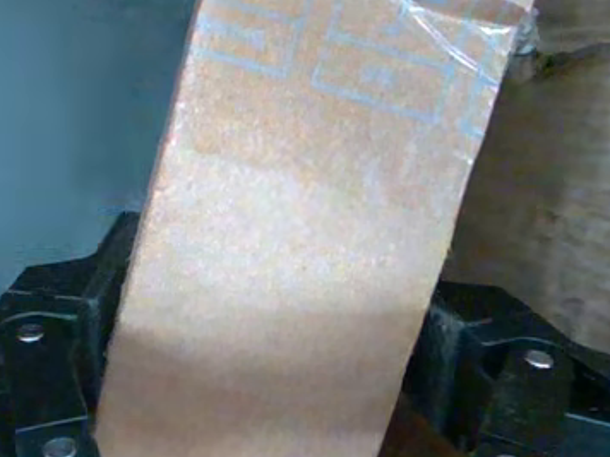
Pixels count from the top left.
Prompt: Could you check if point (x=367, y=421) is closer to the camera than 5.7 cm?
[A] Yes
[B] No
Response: B

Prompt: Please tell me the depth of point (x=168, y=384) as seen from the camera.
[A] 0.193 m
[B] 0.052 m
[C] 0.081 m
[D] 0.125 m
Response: D

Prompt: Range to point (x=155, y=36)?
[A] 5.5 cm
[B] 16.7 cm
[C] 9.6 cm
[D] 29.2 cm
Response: D

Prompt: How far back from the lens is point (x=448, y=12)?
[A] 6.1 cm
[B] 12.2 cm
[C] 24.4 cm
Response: B

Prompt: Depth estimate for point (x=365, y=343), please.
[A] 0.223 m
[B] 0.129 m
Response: B

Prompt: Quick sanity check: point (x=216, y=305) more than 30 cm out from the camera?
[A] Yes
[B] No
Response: B

